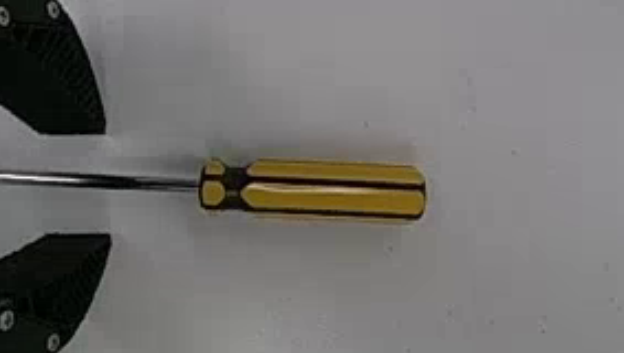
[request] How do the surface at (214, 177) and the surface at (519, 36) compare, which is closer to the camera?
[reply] the surface at (214, 177)
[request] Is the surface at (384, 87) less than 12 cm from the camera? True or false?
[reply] false
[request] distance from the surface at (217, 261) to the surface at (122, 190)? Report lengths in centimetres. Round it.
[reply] 4 cm
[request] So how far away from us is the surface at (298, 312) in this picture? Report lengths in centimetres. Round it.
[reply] 19 cm
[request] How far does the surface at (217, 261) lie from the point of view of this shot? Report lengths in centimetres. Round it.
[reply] 18 cm
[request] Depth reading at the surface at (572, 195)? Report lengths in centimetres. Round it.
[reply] 19 cm
